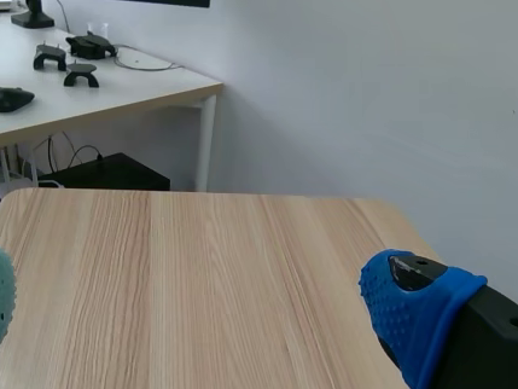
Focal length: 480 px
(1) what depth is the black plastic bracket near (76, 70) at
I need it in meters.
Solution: 1.040m.
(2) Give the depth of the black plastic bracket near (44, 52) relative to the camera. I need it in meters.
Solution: 1.116m.
